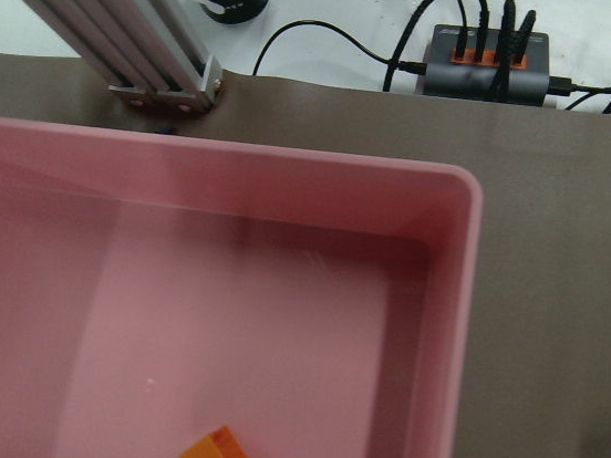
- What's the range from the camera to point x=149, y=138? Tell me briefly.
- About 9.2 in from the camera.
- What's the range from the camera to point x=31, y=87? Tell me briefly.
- About 14.7 in from the camera.
- What's the range from the camera to point x=7, y=248? Tell me briefly.
- About 13.6 in from the camera.
- What's the range from the camera to point x=469, y=424? Tell me briefly.
- About 10.8 in from the camera.
- What's the range from the camera to point x=101, y=151? Tell me briefly.
- About 10.1 in from the camera.
- What's the range from the camera to point x=251, y=441? Tell me briefly.
- About 11.5 in from the camera.
- What is the direct line distance between point x=101, y=151 and point x=469, y=424? Tell me briefly.
- 9.4 in or so.
- What distance is there between point x=149, y=138 and point x=31, y=87? Tell me briefly.
- Looks like 7.8 in.
